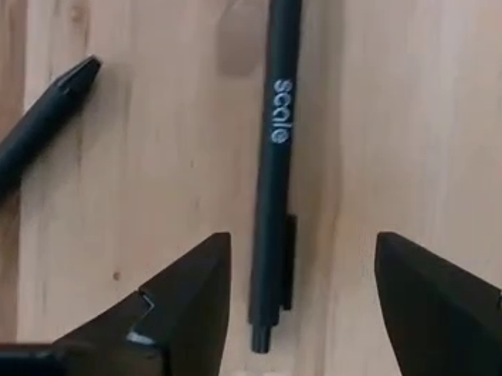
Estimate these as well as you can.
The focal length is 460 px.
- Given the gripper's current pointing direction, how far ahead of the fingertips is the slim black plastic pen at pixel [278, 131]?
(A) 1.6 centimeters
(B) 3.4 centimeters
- B
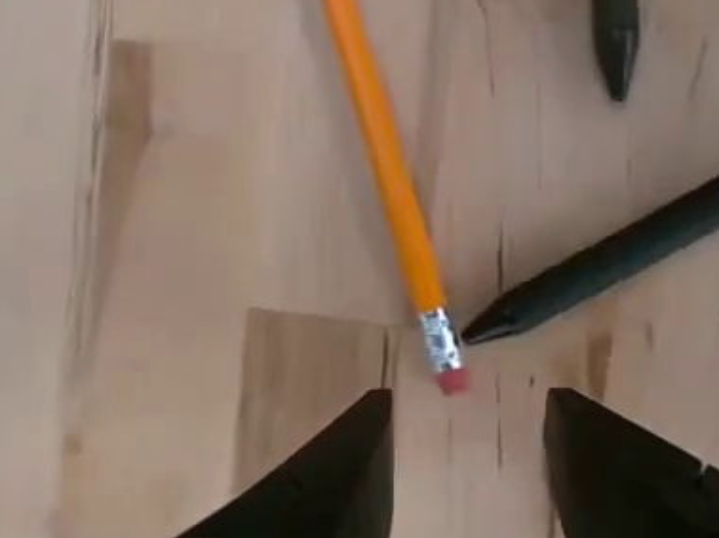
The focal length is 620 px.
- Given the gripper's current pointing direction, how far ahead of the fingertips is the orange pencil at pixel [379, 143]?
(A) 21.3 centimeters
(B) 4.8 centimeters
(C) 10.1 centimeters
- B
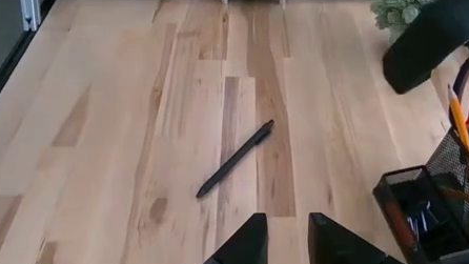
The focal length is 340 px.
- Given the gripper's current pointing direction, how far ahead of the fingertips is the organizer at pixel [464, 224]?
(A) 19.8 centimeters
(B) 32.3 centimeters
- A
